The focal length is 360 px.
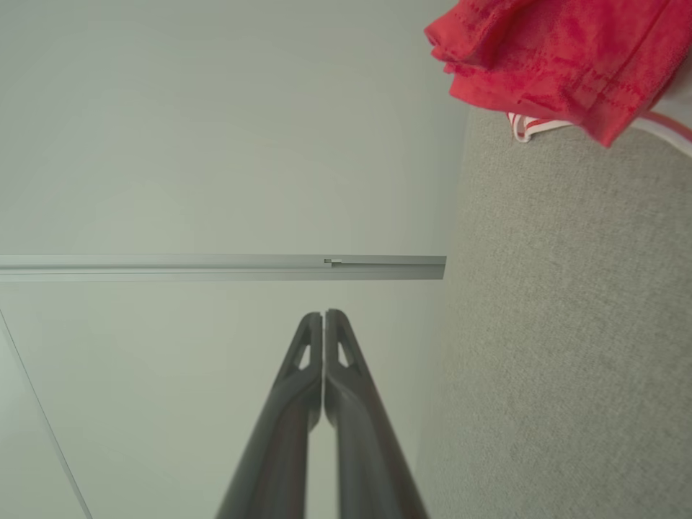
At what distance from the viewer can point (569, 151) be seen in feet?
0.69

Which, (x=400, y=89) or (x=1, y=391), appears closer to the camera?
(x=400, y=89)

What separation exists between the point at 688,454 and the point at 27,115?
899mm

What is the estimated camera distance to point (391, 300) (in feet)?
2.62

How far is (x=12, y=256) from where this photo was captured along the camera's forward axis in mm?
680

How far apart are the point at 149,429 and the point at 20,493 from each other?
43.8 centimetres

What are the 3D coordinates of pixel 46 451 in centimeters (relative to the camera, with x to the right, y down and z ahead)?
(-85.5, 54.6, 88.7)

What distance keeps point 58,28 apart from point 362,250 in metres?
0.65

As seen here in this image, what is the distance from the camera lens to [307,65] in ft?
2.01

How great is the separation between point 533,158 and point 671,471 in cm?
18.4

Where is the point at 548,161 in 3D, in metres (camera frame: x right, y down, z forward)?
(0.122, -0.059, 0.229)

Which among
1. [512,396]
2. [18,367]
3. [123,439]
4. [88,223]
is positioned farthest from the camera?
[123,439]

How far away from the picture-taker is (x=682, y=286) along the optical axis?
0.462 feet

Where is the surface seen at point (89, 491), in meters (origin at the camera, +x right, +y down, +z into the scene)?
(-0.775, 0.702, 0.945)

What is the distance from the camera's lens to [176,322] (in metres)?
0.78

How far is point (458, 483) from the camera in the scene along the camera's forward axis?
13.41 inches

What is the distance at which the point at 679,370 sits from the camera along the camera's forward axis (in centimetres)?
13.9

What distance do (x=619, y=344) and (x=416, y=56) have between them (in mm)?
590

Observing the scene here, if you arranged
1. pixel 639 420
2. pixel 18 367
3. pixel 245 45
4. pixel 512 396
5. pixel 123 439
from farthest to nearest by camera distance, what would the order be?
pixel 123 439, pixel 18 367, pixel 245 45, pixel 512 396, pixel 639 420

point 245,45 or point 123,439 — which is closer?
point 245,45

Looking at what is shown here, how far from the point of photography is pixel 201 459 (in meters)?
0.92

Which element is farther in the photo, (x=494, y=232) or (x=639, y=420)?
(x=494, y=232)

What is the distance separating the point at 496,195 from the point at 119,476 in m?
1.21
